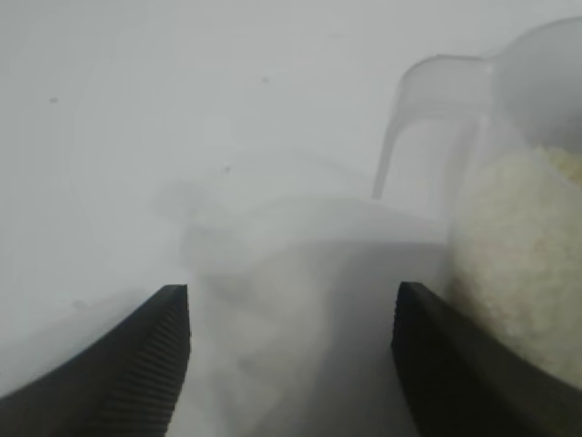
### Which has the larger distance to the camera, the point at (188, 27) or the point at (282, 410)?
the point at (188, 27)

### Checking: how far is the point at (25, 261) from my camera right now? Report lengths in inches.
6.6 in

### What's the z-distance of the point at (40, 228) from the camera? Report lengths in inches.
7.0 in

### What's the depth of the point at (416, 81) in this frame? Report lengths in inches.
9.0 in

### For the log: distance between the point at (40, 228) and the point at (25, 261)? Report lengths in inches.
0.6 in

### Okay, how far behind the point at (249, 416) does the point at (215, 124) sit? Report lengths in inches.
3.0 in

